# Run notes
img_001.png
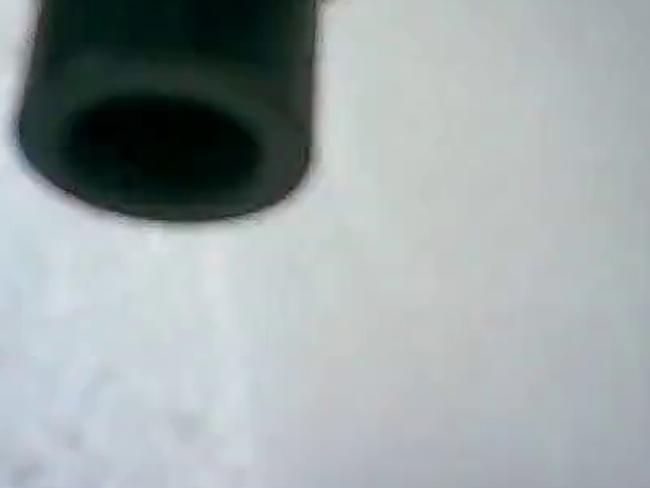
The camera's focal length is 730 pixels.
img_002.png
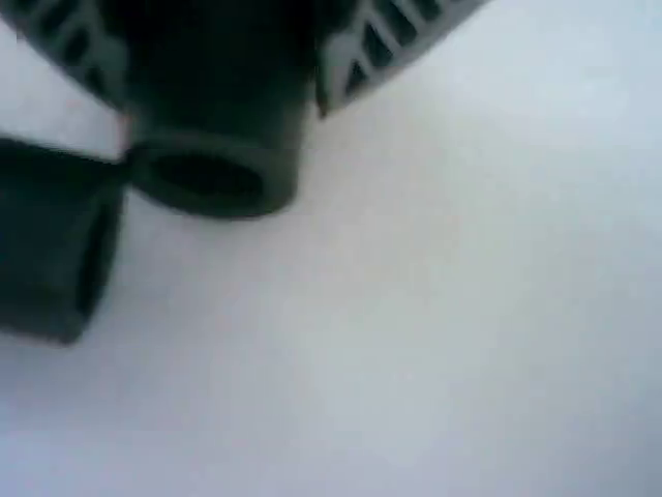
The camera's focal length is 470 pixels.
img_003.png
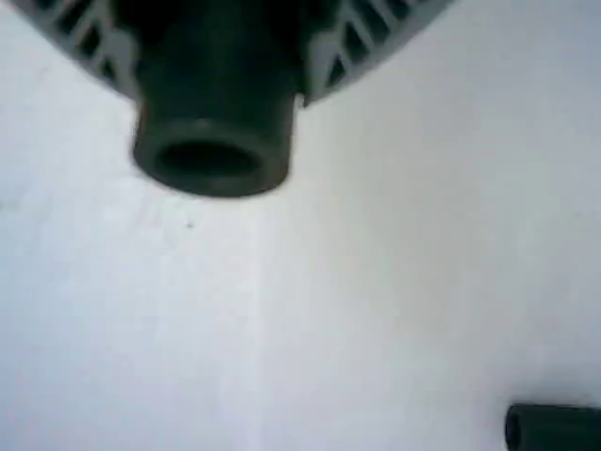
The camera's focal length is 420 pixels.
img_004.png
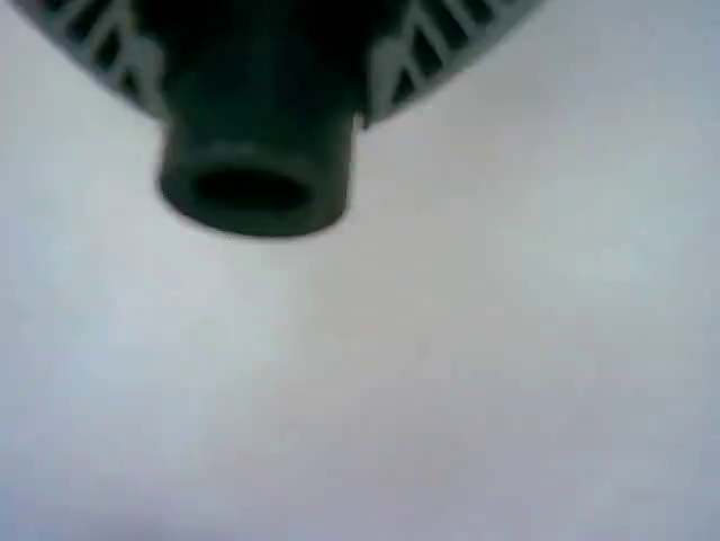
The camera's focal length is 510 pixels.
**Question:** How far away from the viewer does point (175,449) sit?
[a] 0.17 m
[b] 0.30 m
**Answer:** a

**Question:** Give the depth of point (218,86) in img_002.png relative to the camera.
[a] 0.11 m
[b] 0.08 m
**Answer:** b

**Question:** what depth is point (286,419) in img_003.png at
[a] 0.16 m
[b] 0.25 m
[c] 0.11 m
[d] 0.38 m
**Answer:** b

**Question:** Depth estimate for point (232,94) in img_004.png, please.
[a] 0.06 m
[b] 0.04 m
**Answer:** a

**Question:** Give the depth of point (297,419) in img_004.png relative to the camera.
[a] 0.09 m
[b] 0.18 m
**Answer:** b

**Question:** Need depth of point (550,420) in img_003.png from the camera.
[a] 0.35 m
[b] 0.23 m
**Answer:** b

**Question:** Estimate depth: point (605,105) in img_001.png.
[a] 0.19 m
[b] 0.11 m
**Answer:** a

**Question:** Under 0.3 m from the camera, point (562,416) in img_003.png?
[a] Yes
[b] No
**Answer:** a

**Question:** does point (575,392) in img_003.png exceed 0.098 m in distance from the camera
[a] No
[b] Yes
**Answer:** b

